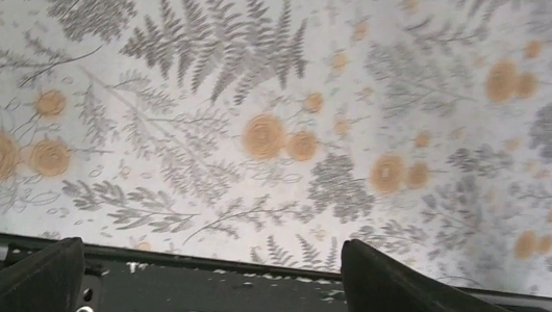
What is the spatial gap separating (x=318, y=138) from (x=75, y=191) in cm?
21.7

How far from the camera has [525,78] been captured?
0.541m

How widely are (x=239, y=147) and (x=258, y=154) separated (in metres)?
0.021

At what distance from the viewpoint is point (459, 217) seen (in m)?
0.530

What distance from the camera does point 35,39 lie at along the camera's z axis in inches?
11.61

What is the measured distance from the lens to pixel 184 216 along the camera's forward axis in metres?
0.368

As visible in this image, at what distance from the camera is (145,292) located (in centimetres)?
36.0

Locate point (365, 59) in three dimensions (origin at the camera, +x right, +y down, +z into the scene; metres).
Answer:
(0.079, -0.087, 0.430)

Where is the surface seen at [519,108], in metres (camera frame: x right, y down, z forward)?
(0.271, -0.052, 0.545)

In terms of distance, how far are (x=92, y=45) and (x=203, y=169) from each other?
0.420 ft

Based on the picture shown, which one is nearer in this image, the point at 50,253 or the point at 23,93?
the point at 50,253

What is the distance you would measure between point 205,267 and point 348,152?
0.173 metres

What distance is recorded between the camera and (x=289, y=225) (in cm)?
41.9

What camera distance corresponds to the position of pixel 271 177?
15.82 inches

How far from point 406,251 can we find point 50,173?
0.372 metres

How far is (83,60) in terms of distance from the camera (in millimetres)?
312

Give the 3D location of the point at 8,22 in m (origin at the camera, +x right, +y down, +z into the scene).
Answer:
(-0.178, -0.090, 0.285)

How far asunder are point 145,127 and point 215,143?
0.060 m

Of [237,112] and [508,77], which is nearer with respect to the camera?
[237,112]

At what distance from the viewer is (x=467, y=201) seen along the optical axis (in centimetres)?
53.1

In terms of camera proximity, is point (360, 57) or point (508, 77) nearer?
point (360, 57)

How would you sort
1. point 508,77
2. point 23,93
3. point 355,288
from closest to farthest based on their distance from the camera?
point 355,288 → point 23,93 → point 508,77

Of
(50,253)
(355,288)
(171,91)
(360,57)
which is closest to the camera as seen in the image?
(50,253)
